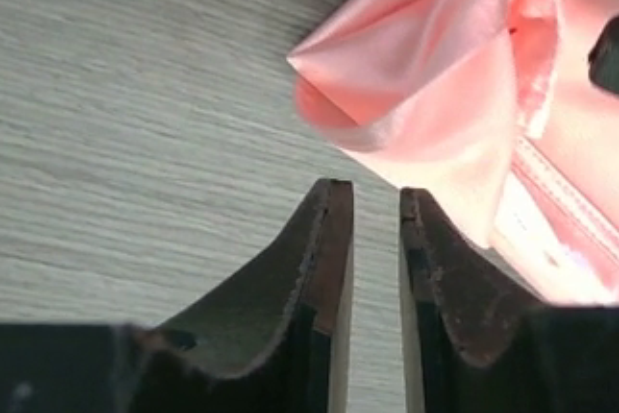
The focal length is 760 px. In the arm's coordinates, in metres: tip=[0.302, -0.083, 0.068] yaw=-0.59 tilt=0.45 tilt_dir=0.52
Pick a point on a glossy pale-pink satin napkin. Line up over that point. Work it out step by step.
Glossy pale-pink satin napkin: pixel (446, 77)
Going straight down, the gripper lands at: (342, 114)
Error right in the image: about 0.021 m
Error up in the image: about 0.013 m
Image right, in the arm's axes = (cos(yaw), sin(yaw)) = (cos(-0.59), sin(-0.59)) = (0.831, -0.556)
Image up, in the arm's axes = (-sin(yaw), cos(yaw)) = (0.556, 0.831)
Move = error right * image right + error up * image up = 0.021 * (0.831, -0.556) + 0.013 * (0.556, 0.831) = (0.025, -0.001) m
Goal = tip + move = (0.302, -0.083) + (0.025, -0.001) = (0.327, -0.084) m
Length of the move = sqrt(0.025^2 + (-0.001)^2) = 0.025 m
Lined up already (within 0.02 m)? 0.025 >= 0.02, so no
